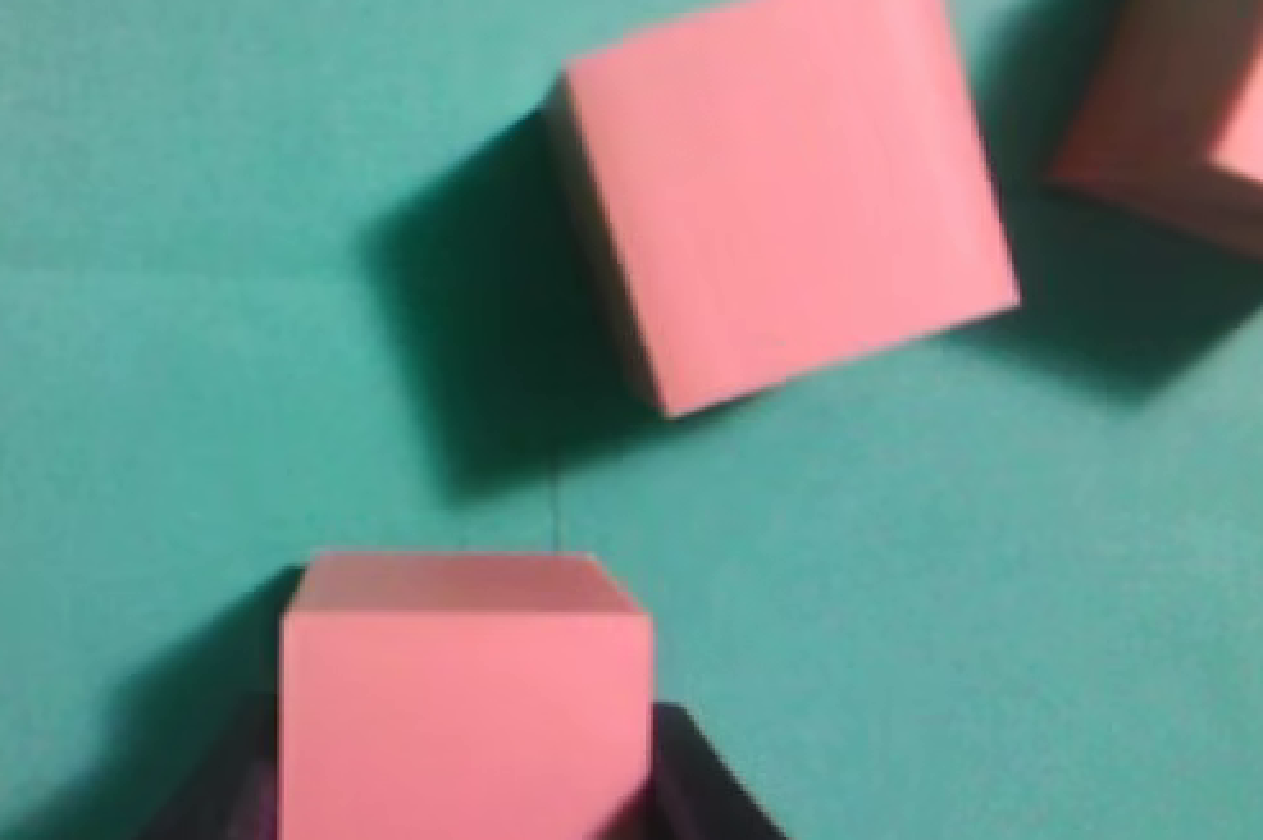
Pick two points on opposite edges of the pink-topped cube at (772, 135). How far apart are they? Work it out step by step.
Actual size ≈ 3.0 cm
Edge pixels: (730, 5), (845, 356)
Size in the image = √((845 − 730)² + (356 − 5)²) = 369 px
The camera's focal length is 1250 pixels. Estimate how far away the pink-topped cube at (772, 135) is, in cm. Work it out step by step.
Depth = focal length × actual size ÷ size in the image = 1250 × 3.0 ÷ 369 = 10.2 cm
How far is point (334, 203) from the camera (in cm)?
13.3
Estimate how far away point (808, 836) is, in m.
0.14
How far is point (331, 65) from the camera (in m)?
0.13
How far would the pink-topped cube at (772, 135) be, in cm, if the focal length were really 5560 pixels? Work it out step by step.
Depth = focal length × actual size ÷ size in the image = 5560 × 3.0 ÷ 369 = 45.2 cm
